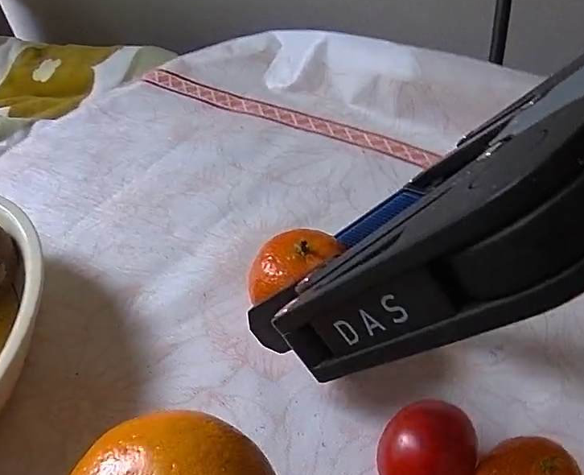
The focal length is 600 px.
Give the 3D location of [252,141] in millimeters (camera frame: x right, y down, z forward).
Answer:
(-21, -55, 342)

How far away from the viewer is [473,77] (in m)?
0.30

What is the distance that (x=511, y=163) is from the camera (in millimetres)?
93

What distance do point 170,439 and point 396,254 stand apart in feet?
0.20

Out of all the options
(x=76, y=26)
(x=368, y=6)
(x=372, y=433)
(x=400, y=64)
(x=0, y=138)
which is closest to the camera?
(x=372, y=433)

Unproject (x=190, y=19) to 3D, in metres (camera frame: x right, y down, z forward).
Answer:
(-0.167, -0.403, 1.038)

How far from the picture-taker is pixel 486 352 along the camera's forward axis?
220mm

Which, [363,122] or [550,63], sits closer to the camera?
[363,122]

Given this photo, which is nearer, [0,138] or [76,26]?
[0,138]

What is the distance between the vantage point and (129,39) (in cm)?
114.9

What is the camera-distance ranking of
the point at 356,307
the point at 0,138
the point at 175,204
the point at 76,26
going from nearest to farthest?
the point at 356,307, the point at 175,204, the point at 0,138, the point at 76,26

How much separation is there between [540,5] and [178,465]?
0.76 m

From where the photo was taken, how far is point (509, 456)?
6.20 inches

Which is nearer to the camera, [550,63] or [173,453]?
[173,453]

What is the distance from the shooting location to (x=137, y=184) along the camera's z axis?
317 millimetres

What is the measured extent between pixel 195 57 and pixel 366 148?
160 millimetres

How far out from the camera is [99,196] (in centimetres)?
31.3

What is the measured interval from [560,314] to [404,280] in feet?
0.54

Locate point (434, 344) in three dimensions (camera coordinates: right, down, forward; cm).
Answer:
(2.6, 1.8, 10.6)

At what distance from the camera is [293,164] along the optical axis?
321 mm

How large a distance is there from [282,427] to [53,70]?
2.620 ft

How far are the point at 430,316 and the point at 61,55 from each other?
2.928ft

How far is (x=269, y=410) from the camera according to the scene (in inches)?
8.04
